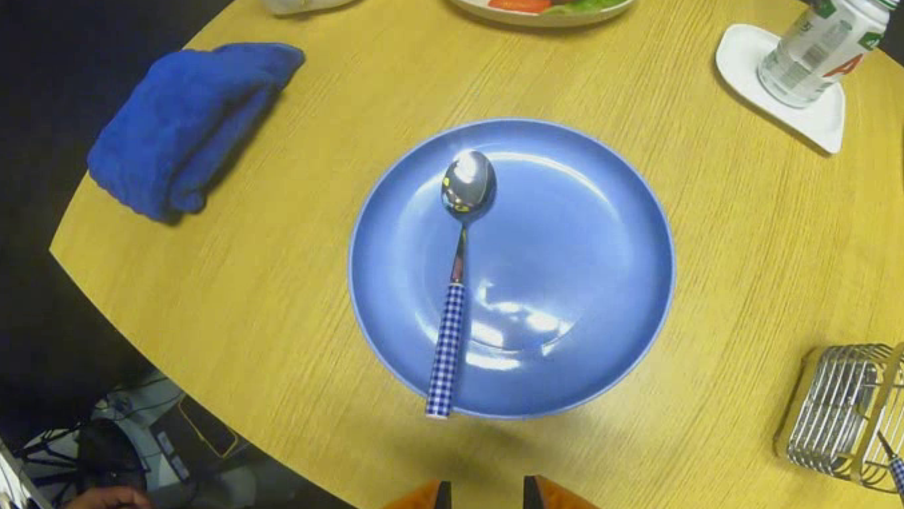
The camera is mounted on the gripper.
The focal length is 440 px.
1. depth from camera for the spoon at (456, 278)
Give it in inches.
10.7 in
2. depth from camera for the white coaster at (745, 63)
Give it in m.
0.288 m
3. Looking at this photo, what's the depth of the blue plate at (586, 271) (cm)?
27.7 cm
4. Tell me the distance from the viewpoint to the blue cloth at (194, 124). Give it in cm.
25.1 cm
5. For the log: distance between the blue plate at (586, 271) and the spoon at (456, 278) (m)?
0.084 m
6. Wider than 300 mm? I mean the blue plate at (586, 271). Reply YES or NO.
NO
